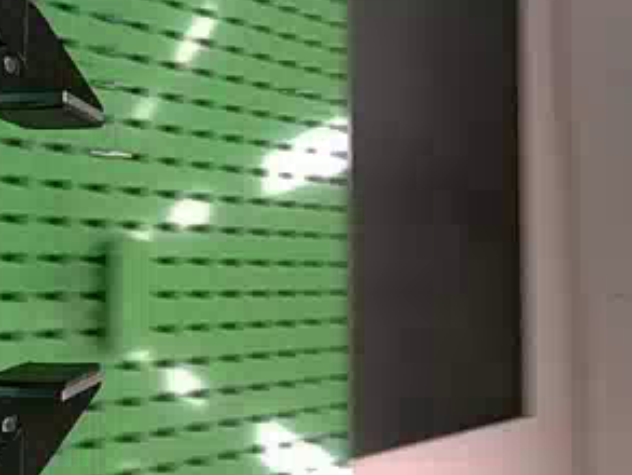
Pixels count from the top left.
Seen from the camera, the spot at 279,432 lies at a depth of 29.4 in.
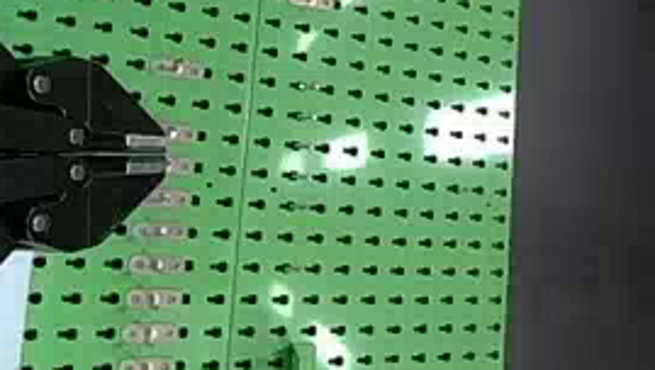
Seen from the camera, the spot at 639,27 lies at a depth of 43.7 in.
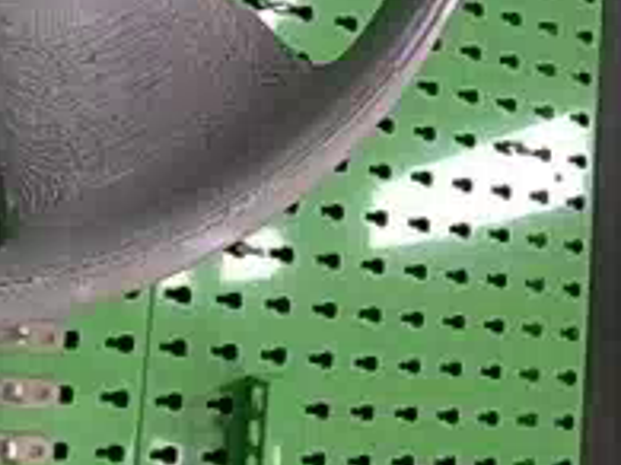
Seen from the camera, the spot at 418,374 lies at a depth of 28.1 in.
